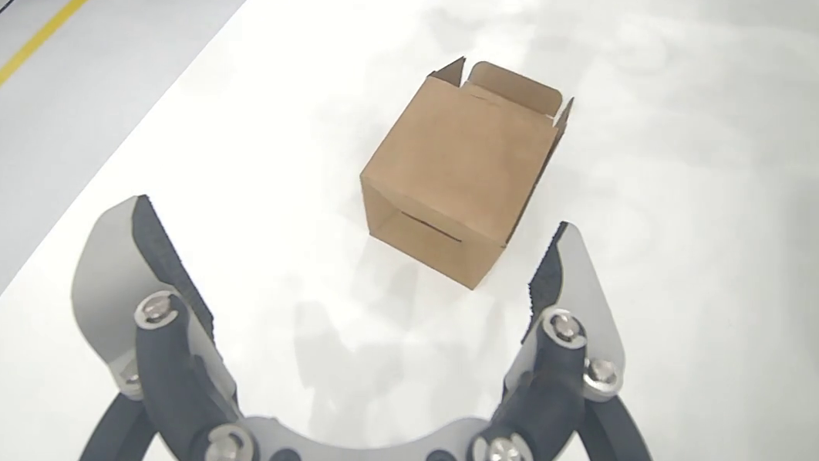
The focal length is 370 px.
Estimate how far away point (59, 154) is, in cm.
114.3
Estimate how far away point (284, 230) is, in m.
0.268
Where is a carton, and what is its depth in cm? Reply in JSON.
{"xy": [460, 172], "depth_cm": 18.9}
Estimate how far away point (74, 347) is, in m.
0.237
